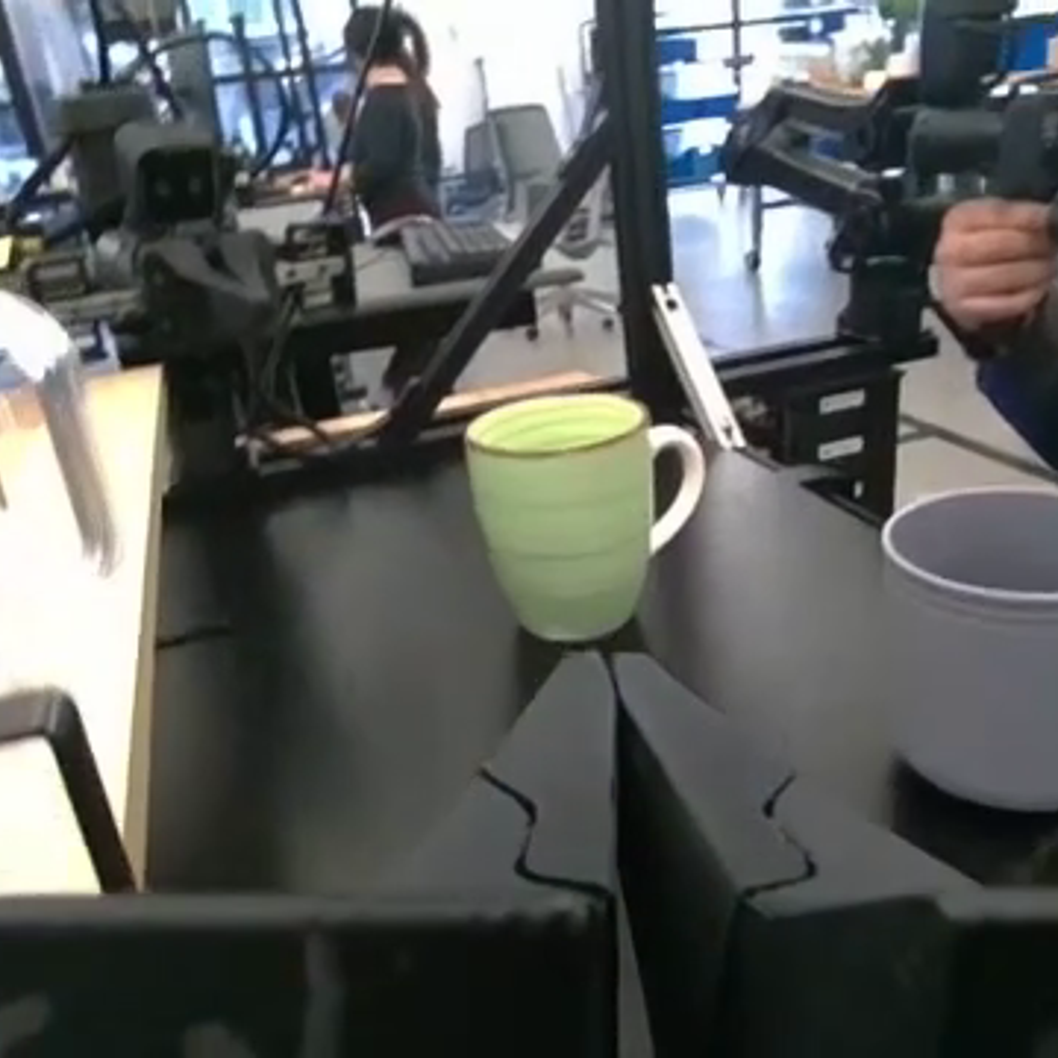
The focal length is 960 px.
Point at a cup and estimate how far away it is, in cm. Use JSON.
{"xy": [595, 524], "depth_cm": 43.1}
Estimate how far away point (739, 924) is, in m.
0.061
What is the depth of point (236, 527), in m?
0.668
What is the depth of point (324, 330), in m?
1.114
